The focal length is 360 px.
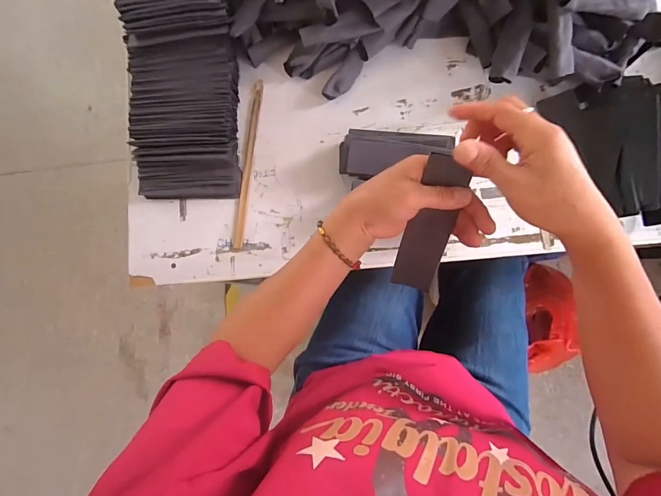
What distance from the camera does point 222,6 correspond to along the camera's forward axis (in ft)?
1.755

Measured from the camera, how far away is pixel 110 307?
4.587ft

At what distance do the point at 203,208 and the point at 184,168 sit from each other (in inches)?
2.60

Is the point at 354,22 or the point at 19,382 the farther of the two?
the point at 19,382

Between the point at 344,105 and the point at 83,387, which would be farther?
the point at 83,387

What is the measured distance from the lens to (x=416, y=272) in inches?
15.56

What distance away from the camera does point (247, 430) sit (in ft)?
0.995

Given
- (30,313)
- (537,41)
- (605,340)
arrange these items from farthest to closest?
(30,313), (537,41), (605,340)

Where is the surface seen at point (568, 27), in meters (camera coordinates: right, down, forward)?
(0.309, -0.286, 0.472)

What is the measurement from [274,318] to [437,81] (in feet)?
1.470

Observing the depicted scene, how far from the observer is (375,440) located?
10.95 inches

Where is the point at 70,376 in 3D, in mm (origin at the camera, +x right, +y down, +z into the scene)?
(-1059, 524, 1481)

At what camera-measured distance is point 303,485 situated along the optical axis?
242 mm

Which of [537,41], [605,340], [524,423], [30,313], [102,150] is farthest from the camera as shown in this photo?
[30,313]

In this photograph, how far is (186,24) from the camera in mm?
540

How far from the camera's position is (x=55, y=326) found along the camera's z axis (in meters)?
1.452

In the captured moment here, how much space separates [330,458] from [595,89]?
1.922 ft

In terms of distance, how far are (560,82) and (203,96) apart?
53.5 cm

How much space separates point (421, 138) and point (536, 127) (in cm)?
24.1

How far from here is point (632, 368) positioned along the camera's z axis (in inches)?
11.73

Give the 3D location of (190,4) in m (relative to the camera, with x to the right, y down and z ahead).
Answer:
(-0.207, -0.360, 0.539)

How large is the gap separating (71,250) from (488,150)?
159.4 centimetres
